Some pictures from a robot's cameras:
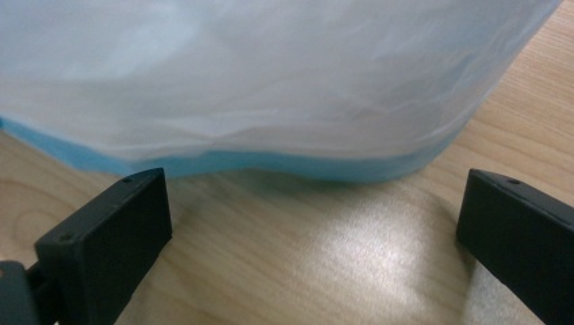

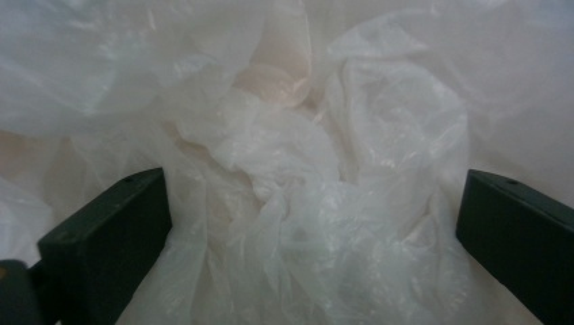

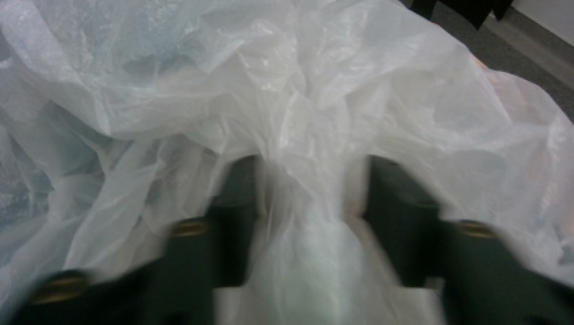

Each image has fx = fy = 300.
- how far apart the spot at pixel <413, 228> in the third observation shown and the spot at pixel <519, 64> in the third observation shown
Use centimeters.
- ~183.2 cm
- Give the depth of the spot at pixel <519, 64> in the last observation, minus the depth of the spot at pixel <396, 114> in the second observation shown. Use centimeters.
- 133.6 cm
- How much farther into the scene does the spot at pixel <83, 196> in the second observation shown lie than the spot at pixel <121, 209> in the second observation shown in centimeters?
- ~2.3 cm
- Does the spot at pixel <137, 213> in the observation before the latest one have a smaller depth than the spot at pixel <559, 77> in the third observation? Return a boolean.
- True
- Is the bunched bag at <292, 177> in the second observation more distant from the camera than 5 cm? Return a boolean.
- True
